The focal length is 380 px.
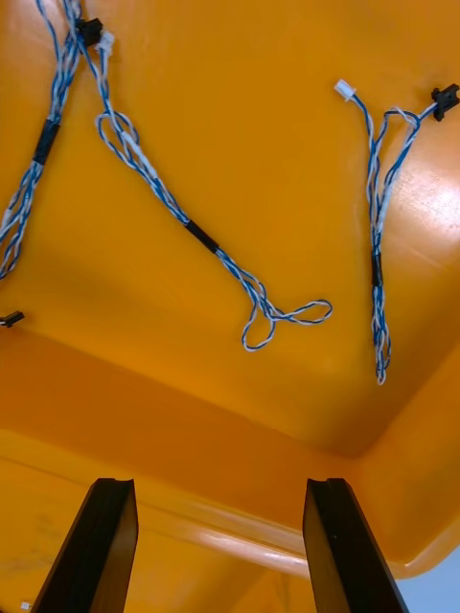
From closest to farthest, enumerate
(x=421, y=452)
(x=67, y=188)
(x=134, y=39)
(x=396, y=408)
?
1. (x=134, y=39)
2. (x=67, y=188)
3. (x=421, y=452)
4. (x=396, y=408)

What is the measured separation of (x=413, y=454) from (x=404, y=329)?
0.242ft

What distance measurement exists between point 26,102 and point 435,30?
0.180 m

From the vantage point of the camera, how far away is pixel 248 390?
9.00 inches

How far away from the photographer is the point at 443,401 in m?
0.219

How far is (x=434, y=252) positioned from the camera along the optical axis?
0.653ft

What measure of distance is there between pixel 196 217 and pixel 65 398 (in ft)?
0.356

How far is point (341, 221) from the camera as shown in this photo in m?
0.191

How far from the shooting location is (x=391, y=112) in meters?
0.170

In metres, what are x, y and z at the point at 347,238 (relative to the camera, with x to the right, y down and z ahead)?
(0.065, -0.035, 0.195)

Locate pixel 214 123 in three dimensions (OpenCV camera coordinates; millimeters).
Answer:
(-3, -83, 171)

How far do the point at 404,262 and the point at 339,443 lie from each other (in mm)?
123

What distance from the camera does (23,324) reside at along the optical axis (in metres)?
0.205

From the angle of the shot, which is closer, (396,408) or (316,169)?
(316,169)

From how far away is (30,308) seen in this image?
0.663ft

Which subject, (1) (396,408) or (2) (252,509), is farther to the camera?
(1) (396,408)

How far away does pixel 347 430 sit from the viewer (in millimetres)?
243

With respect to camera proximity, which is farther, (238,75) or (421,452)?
(421,452)

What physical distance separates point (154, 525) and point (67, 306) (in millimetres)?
119

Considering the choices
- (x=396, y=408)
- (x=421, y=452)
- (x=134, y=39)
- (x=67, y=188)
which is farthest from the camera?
(x=396, y=408)

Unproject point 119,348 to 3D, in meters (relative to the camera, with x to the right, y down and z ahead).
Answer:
(-0.058, 0.024, 0.214)

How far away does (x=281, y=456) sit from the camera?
0.726 ft

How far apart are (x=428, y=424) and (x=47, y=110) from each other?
259 mm
